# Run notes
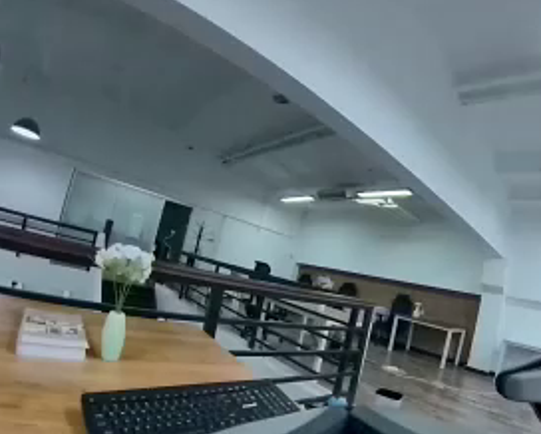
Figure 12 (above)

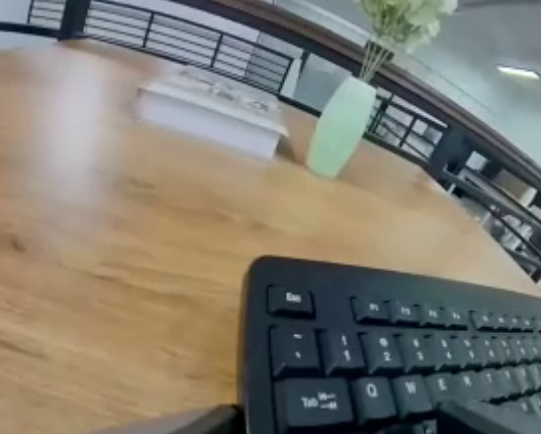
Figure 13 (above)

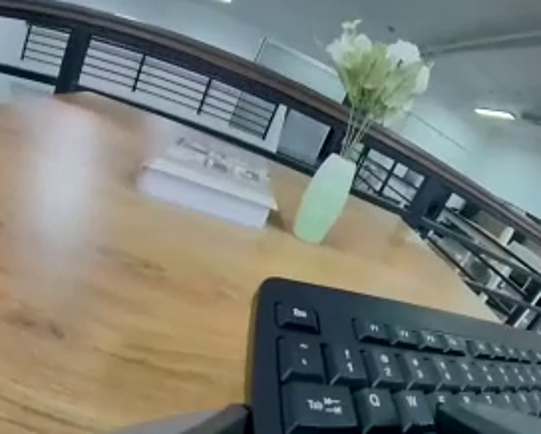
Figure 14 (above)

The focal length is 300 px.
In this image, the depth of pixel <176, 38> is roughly 0.85 m.
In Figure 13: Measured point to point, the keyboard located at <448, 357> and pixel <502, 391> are 0.03 m apart.
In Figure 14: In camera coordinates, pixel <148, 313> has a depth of 0.21 m.
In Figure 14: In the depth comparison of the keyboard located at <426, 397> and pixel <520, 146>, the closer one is the keyboard located at <426, 397>.
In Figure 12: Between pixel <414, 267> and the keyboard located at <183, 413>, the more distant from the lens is pixel <414, 267>.
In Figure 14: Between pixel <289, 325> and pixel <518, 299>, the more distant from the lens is pixel <518, 299>.
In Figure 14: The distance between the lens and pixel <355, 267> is 0.42 m.
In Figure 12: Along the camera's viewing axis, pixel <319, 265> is 6.18 m out.
